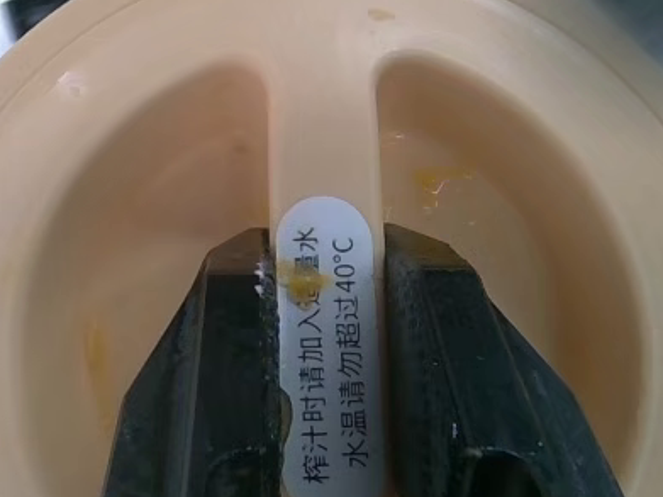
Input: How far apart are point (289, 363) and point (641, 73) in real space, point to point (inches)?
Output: ~3 inches
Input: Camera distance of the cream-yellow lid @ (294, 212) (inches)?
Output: ~3 inches
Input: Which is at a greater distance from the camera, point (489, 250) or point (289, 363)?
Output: Point (489, 250)
